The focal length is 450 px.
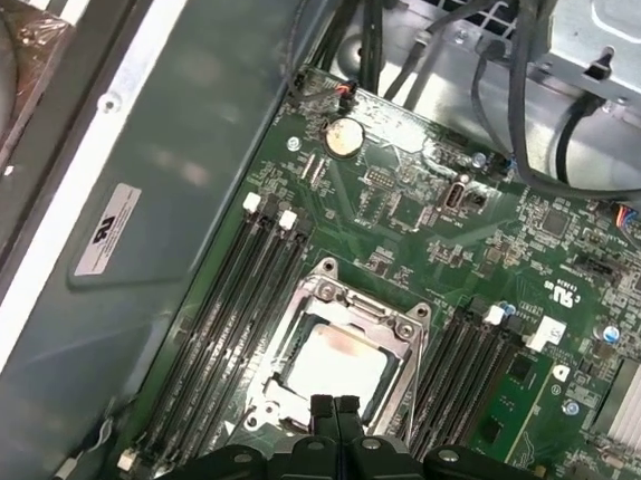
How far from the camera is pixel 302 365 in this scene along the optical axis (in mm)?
230

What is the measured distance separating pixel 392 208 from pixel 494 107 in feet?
0.285

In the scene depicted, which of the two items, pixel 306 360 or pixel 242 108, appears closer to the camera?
pixel 242 108

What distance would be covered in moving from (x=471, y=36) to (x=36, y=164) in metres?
0.243

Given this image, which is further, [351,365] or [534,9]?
[351,365]

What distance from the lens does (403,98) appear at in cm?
26.0

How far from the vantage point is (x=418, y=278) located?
9.43 inches

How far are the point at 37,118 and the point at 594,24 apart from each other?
0.182 metres

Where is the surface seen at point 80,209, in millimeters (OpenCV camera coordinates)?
(-52, -7, 93)

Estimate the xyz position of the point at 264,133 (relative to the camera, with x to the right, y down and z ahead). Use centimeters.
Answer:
(-3.1, -5.9, 24.4)

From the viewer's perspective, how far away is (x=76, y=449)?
20.2 cm

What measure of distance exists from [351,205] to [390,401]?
106 millimetres

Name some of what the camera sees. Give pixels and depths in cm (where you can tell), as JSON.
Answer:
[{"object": "green circuit board", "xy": [422, 207], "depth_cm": 24.2}, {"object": "square window", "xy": [361, 308]}]

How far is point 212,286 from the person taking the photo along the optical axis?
0.236m

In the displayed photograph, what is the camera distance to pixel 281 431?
234 mm

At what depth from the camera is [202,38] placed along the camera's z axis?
0.119 m

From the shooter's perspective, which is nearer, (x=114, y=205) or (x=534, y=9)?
(x=114, y=205)

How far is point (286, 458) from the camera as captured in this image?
10.8 cm
